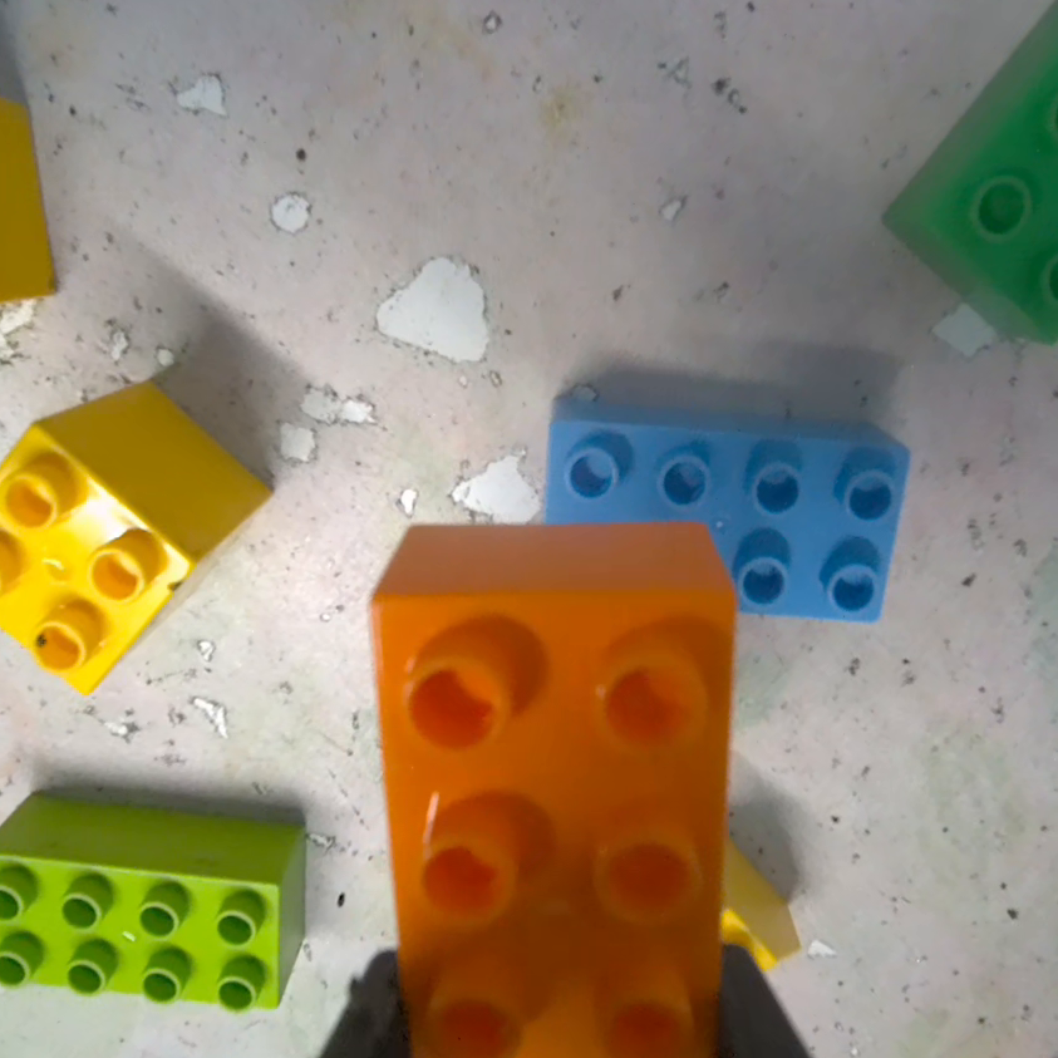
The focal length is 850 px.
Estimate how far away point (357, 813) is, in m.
0.194
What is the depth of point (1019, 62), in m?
0.141
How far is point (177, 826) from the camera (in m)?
0.189
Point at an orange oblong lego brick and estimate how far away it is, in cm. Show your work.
Location: (549, 634)
Edge pixels: (392, 867), (720, 862)
Apparent span = √((720 − 392)² + (867 − 862)²) = 328 px
Real span ≈ 3.0 cm
Depth = focal length × real span / apparent span = 850 × 3.0 / 328 = 7.8 cm
